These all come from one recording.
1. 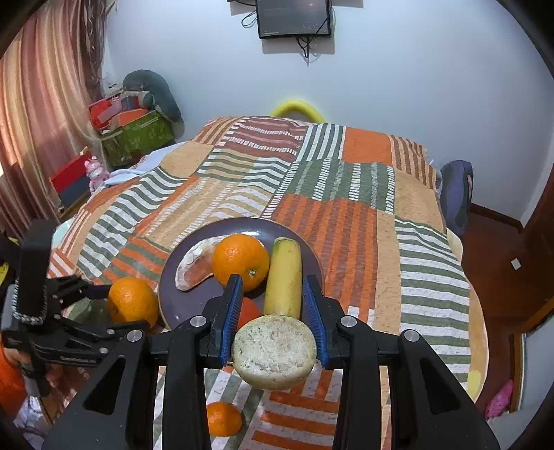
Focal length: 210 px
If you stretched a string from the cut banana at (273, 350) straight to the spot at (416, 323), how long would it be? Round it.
21 cm.
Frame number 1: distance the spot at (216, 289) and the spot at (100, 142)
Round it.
176 cm.
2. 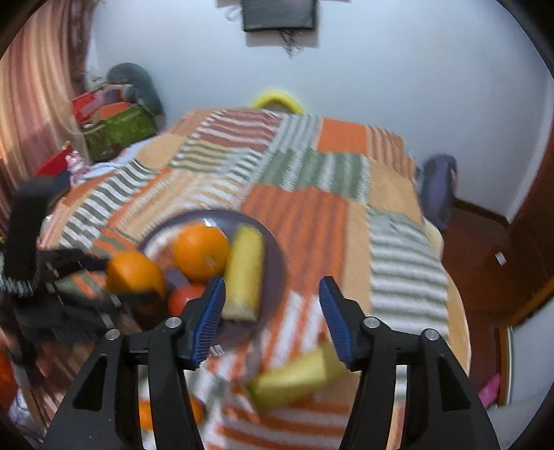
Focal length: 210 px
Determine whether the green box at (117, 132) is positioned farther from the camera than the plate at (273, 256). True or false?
True.
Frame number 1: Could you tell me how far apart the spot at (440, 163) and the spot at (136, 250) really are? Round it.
156 cm.
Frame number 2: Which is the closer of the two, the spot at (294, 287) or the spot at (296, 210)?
The spot at (294, 287).
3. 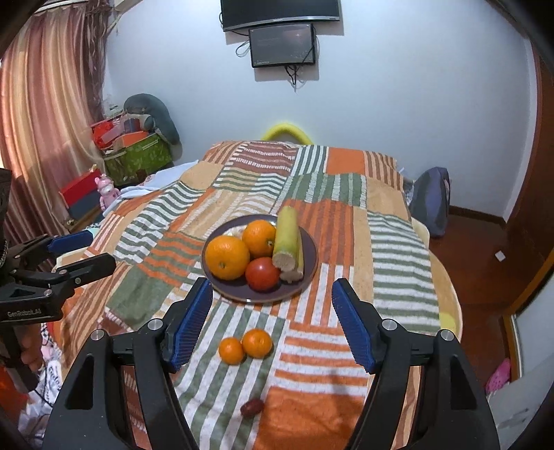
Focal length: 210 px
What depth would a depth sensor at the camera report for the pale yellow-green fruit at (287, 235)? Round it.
30 cm.
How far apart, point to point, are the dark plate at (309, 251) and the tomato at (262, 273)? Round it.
10 cm.
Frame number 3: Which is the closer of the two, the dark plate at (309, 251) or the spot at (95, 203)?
The dark plate at (309, 251).
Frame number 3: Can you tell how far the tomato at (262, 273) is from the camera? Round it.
29 cm.
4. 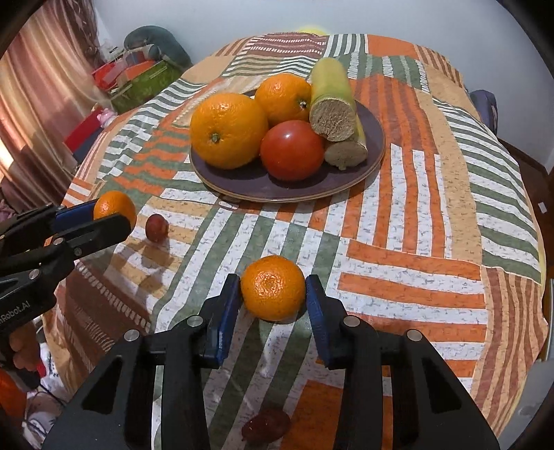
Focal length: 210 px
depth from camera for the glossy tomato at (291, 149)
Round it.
14 cm.
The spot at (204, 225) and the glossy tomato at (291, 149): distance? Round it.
9 cm.
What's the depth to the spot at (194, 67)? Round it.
39 cm.
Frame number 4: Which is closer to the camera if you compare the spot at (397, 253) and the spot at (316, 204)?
The spot at (397, 253).
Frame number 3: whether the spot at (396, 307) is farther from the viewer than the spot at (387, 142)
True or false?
False.
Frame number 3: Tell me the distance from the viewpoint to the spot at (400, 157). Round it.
121 cm.
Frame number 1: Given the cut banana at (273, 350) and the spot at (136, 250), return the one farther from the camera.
The spot at (136, 250).
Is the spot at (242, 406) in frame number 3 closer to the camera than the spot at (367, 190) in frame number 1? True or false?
True.
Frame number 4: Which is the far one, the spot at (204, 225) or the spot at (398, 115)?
The spot at (398, 115).
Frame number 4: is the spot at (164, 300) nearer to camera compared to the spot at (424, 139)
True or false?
True.
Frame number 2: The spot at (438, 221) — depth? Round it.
96 cm.
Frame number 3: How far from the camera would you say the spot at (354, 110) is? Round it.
112 cm.
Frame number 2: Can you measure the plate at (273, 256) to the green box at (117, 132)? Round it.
151 cm.
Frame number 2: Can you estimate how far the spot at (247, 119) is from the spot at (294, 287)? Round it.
47 cm.
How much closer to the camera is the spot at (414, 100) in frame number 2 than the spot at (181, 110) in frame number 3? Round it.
54 cm.
